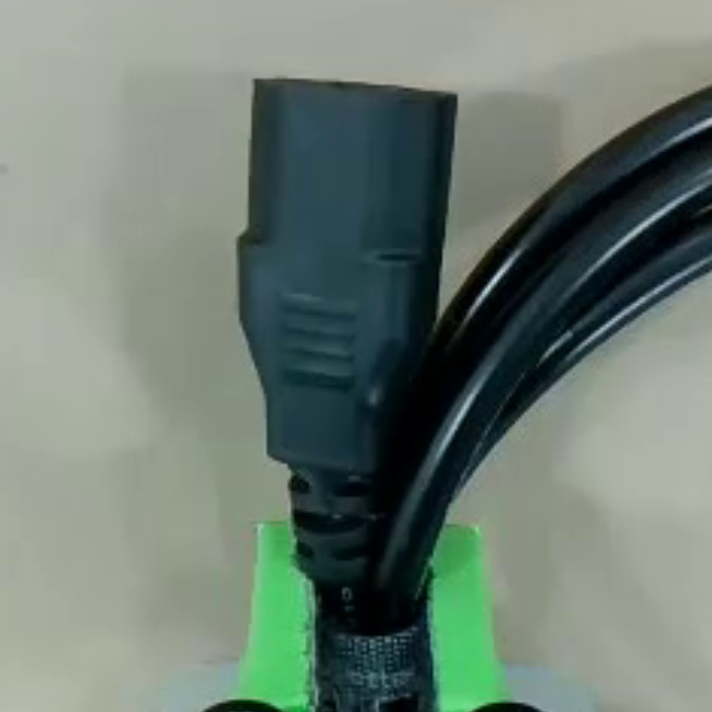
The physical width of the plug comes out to 2.1cm.
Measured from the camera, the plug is 11.6cm away.
